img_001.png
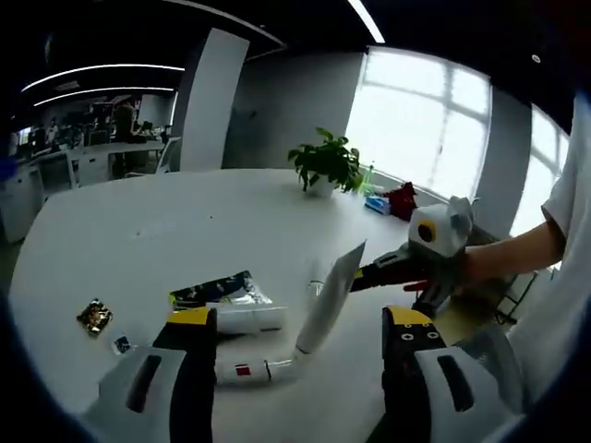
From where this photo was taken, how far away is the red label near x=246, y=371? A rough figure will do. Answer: 17 cm
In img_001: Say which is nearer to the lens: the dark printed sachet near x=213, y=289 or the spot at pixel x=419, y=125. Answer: the dark printed sachet near x=213, y=289
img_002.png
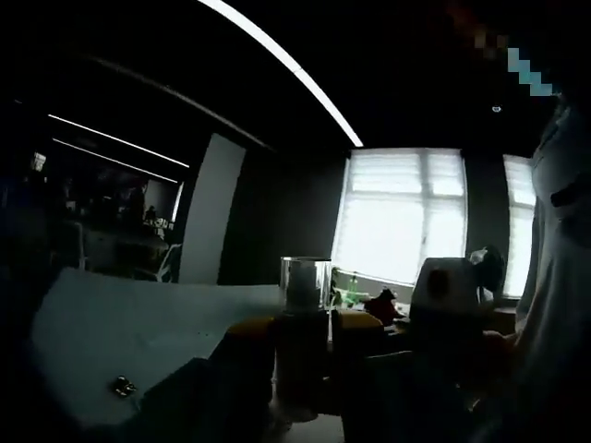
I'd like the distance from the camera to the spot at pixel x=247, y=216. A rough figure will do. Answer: 369 cm
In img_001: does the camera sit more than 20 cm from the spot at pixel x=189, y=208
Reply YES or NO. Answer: YES
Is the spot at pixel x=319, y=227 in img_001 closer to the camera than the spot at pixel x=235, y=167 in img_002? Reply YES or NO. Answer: YES
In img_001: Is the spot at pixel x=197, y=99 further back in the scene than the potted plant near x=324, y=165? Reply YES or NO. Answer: YES
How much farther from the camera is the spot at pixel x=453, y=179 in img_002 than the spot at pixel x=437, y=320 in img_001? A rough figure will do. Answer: 153 cm
